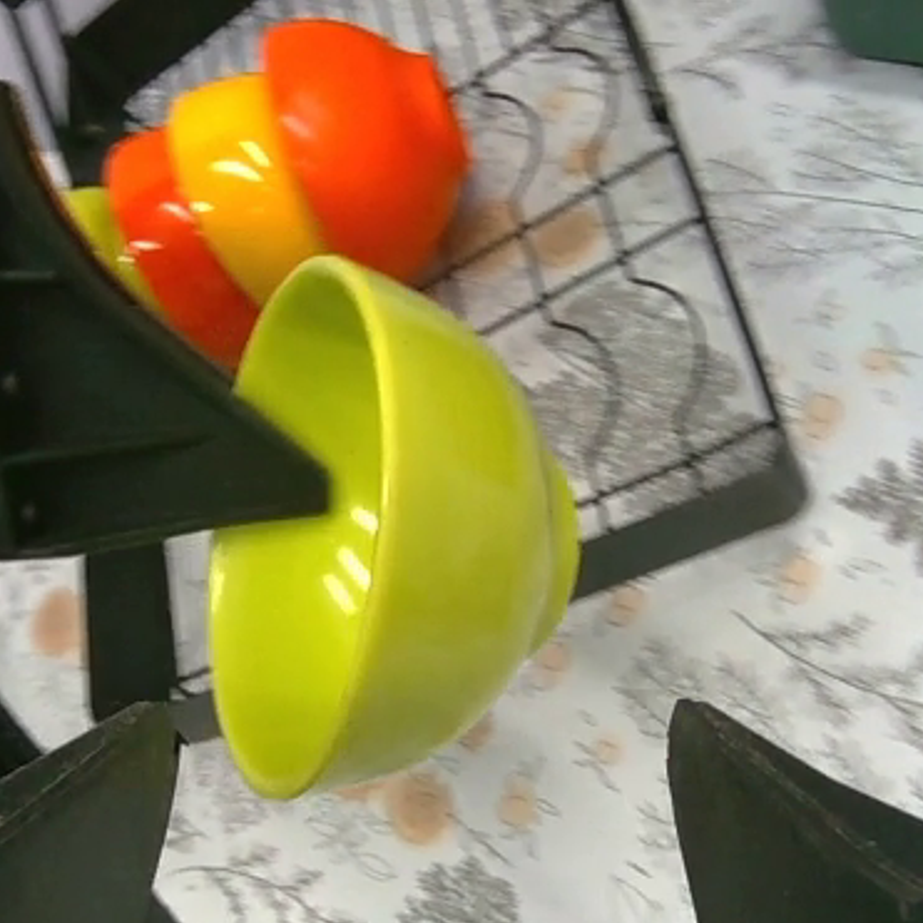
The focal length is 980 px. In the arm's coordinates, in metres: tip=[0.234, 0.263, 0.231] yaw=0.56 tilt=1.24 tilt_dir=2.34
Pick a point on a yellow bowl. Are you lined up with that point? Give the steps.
Yellow bowl: at (369, 625)
Where the gripper would land, going straight down: (757, 830)
Gap right in the picture ≈ -0.010 m
Gap up in the picture ≈ 0.017 m
Picture right, in the arm's axes = (cos(yaw), sin(yaw)) = (cos(0.56), sin(0.56)) = (0.847, 0.531)
Picture up, in the arm's axes = (-sin(yaw), cos(yaw)) = (-0.531, 0.847)
Move = gap right · picture right + gap up · picture up = -0.010 · (0.847, 0.531) + 0.017 · (-0.531, 0.847) = (-0.017, 0.009) m
New position = tip + move = (0.234, 0.263) + (-0.017, 0.009) = (0.217, 0.272) m
Distance to move = √((-0.017)² + 0.009²) = 0.019 m
Lined up (within 0.02 m)? 0.019 < 0.02, so yes
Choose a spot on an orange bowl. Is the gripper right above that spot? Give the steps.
Orange bowl: at (374, 143)
Where the gripper would land, going straight down: (757, 830)
Gap right in the picture ≈ -0.094 m
Gap up in the picture ≈ 0.248 m
Picture right, in the arm's axes = (cos(yaw), sin(yaw)) = (cos(0.56), sin(0.56)) = (0.847, 0.531)
Picture up, in the arm's axes = (-sin(yaw), cos(yaw)) = (-0.531, 0.847)
Move = gap right · picture right + gap up · picture up = -0.094 · (0.847, 0.531) + 0.248 · (-0.531, 0.847) = (-0.211, 0.160) m
New position = tip + move = (0.234, 0.263) + (-0.211, 0.160) = (0.023, 0.423) m
Distance to move = √((-0.211)² + 0.160²) = 0.265 m
Lined up (within 0.02 m)? 0.265 ≥ 0.02, so no
